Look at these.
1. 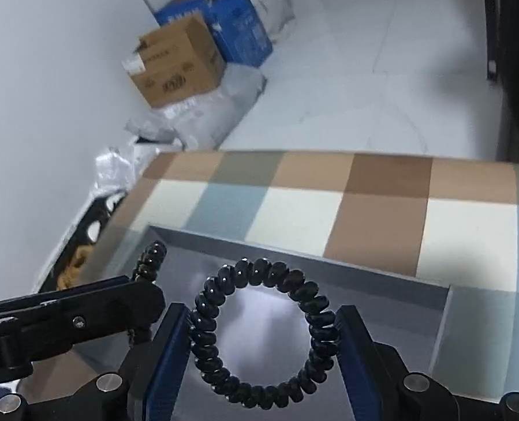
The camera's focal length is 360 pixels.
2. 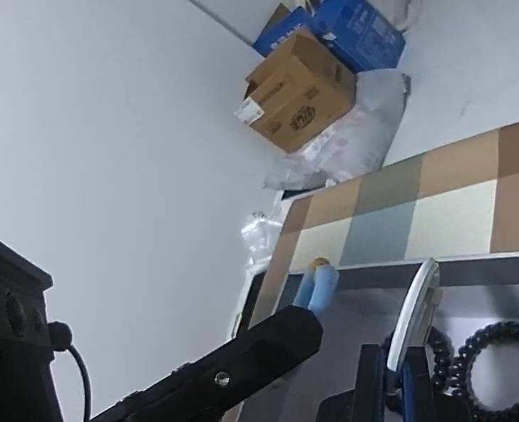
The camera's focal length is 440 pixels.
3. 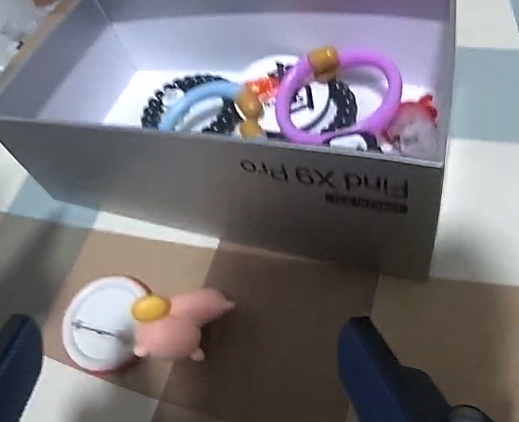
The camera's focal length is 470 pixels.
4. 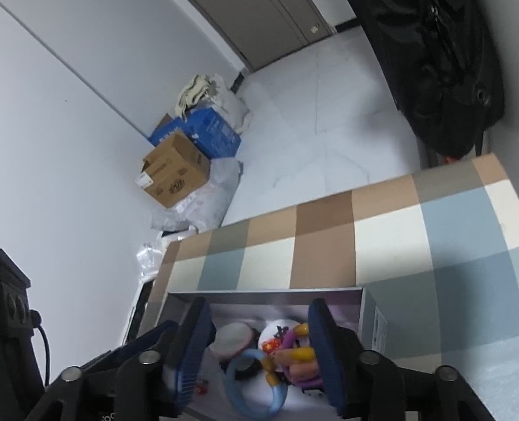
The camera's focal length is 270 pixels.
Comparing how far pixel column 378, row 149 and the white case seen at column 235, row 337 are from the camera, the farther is pixel column 378, row 149.
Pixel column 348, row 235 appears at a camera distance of 23.6 centimetres.
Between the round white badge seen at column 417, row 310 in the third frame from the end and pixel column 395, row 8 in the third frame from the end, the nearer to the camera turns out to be the round white badge seen at column 417, row 310 in the third frame from the end.
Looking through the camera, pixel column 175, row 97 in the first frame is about 111.5 centimetres away.
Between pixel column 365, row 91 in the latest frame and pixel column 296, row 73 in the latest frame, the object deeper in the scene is pixel column 296, row 73 in the latest frame.
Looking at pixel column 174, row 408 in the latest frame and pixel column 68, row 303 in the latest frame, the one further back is pixel column 68, row 303 in the latest frame.
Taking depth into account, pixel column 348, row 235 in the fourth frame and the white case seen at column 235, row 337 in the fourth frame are 13.5 centimetres apart.
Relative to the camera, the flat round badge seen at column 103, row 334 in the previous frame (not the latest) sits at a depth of 16.9 centimetres.
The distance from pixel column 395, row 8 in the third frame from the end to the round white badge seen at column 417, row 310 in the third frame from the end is 153.0 centimetres.
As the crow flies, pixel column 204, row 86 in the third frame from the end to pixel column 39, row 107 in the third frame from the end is 49.0 centimetres.
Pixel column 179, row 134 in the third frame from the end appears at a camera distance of 119.8 centimetres.
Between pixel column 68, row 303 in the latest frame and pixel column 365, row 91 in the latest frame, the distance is 155.7 centimetres.
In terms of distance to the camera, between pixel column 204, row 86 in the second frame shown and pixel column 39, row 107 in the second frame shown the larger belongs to pixel column 204, row 86 in the second frame shown.
